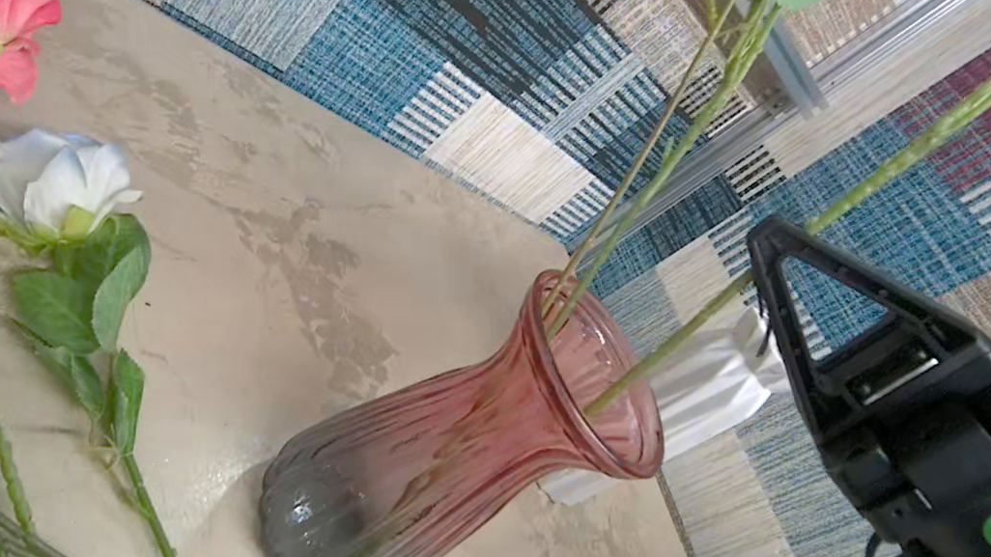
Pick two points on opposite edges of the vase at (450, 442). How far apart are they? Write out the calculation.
True size ≈ 22.4 cm
Edge pixels: (262, 530), (633, 357)
Size in pixels = √((633 - 262)² + (530 - 357)²) = 409 px
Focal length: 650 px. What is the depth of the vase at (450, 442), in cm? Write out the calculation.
Depth = focal length × true size / size in pixels = 650 × 22.4 / 409 = 35.6 cm
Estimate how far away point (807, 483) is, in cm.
76.0
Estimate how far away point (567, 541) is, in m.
0.604
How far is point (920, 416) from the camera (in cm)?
23.1
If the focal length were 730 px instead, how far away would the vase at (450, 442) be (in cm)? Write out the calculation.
Depth = focal length × true size / size in pixels = 730 × 22.4 / 409 = 40.0 cm
